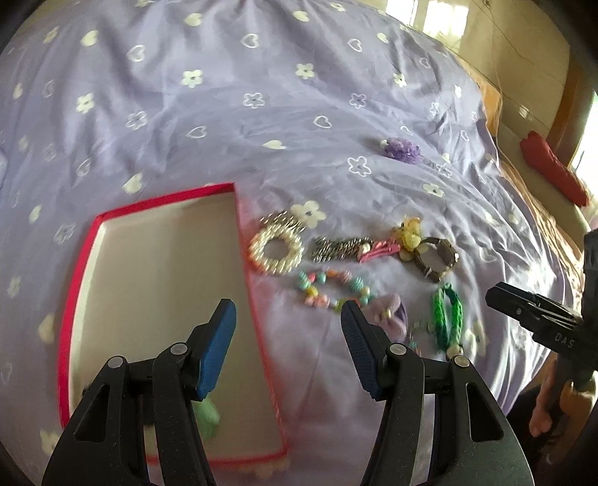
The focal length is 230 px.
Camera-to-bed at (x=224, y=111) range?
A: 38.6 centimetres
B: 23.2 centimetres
A

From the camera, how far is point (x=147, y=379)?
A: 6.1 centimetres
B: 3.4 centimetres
A

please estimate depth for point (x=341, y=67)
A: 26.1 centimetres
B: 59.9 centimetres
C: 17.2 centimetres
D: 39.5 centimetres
D

